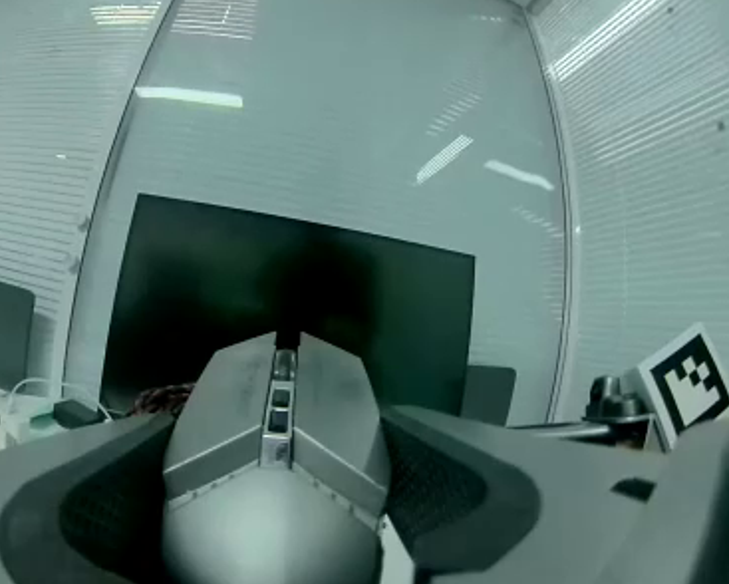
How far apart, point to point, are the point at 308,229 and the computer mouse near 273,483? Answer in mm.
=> approx 436 mm
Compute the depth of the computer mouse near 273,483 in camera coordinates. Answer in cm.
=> It's roughly 6.5 cm from the lens.
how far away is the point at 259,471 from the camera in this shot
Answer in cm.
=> Close to 6.6 cm.
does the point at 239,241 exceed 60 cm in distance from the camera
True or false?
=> false
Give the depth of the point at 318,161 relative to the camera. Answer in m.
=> Estimated at 0.640 m.
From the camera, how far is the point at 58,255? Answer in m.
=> That's 0.420 m.
